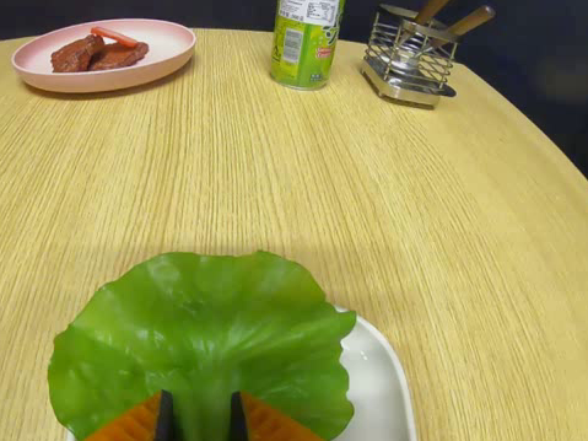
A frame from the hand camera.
> Estimate the distance from the camera to the tray located at column 383, row 394. Report lengths in centimetres. Just the number.
15.8
> Am I right that the spot at column 253, row 209 is closer to the camera than the greens located at column 199, row 333, or not?
no
> The tray located at column 383, row 394 to the greens located at column 199, row 333, how far? Report lengths in centimetres. Just the number.
8.6
> Find which of the spot at column 46, row 386 and the spot at column 14, row 237 lies farther from the camera.
spot at column 14, row 237
> Range to the spot at column 336, row 129? Report lengths in centimetres. Just the number.
35.3
> What's the additional depth of the spot at column 523, row 75 compared with the spot at column 399, row 36? Report lengths in centimetres. Just the number.
29.7
> What is the depth value of the spot at column 203, row 60? Report lengths in centimetres. Just the number.
43.7
